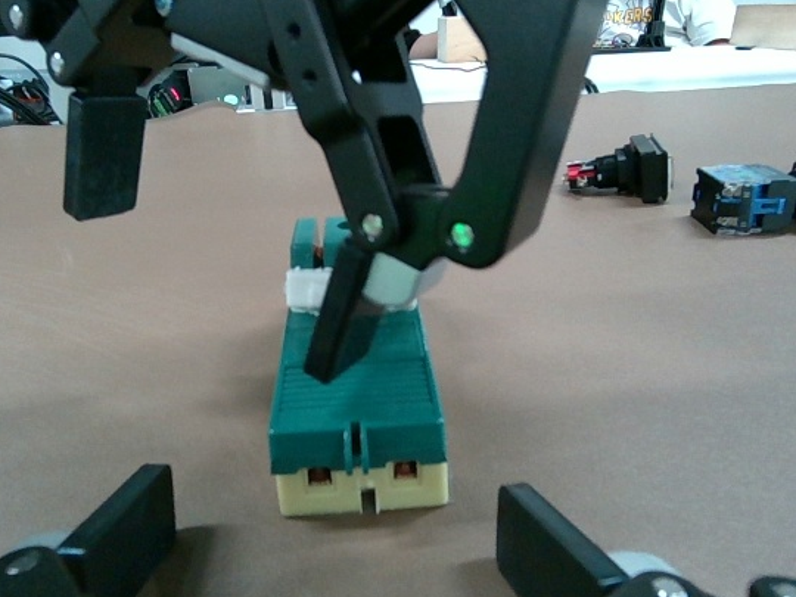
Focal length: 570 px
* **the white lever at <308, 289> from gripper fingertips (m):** 0.060
